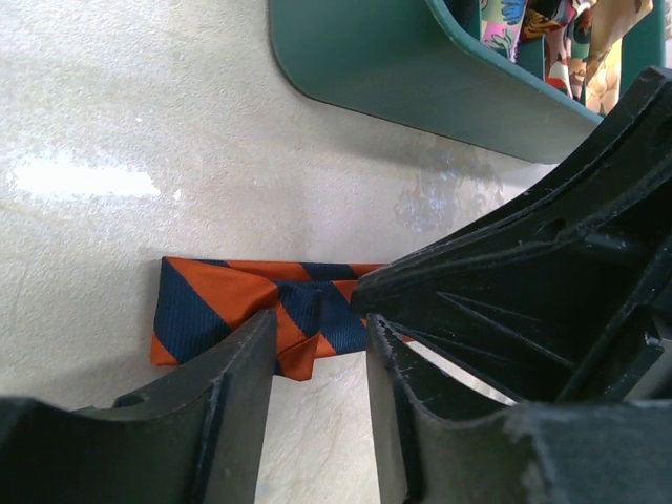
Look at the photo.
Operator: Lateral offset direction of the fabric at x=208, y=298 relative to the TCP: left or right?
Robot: left
